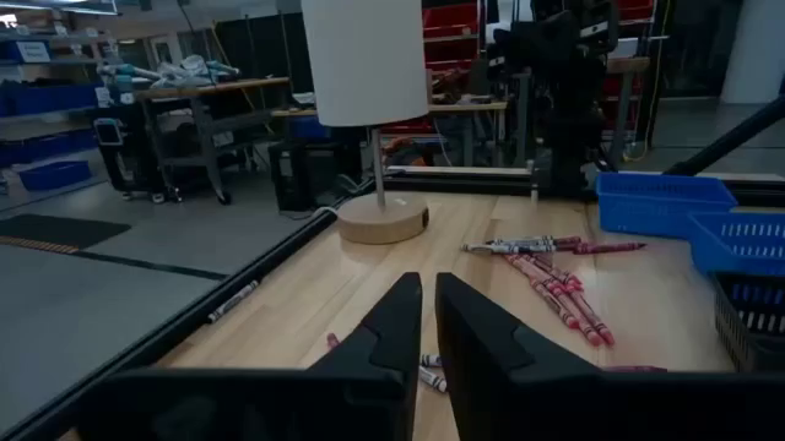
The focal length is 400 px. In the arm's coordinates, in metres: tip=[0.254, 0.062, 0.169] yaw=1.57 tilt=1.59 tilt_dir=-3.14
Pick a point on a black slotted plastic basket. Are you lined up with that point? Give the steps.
Black slotted plastic basket: pixel (751, 294)
Where the gripper would land if it went straight down: below the image
Offset right in the image ~ 0.282 m
Offset up in the image ~ 0.199 m
Image right, in the arm's axes = (cos(yaw), sin(yaw)) = (cos(1.57), sin(1.57)) = (0.001, 1.000)
Image up, in the arm's axes = (-sin(yaw), cos(yaw)) = (-1.000, 0.001)
Move = offset right * image right + offset up * image up = 0.282 * (0.001, 1.000) + 0.199 * (-1.000, 0.001) = (-0.199, 0.282) m
Target = tip + move = (0.254, 0.062) + (-0.199, 0.282) = (0.055, 0.344) m
Length of the move = sqrt((-0.199)**2 + 0.282**2) = 0.345 m
Lined up (within 0.02 m)? 0.345 >= 0.02, so no
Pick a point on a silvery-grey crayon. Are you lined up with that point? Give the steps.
Silvery-grey crayon: pixel (243, 293)
Where the gripper would land if it went straight down: below the image
Offset right in the image ~ -0.198 m
Offset up in the image ~ 0.310 m
Image right, in the arm's axes = (cos(yaw), sin(yaw)) = (cos(1.57), sin(1.57)) = (0.001, 1.000)
Image up, in the arm's axes = (-sin(yaw), cos(yaw)) = (-1.000, 0.001)
Move = offset right * image right + offset up * image up = -0.198 * (0.001, 1.000) + 0.310 * (-1.000, 0.001) = (-0.310, -0.198) m
Target = tip + move = (0.254, 0.062) + (-0.310, -0.198) = (-0.056, -0.136) m
Length of the move = sqrt((-0.310)**2 + (-0.198)**2) = 0.368 m
Lined up (within 0.02 m)? 0.368 >= 0.02, so no
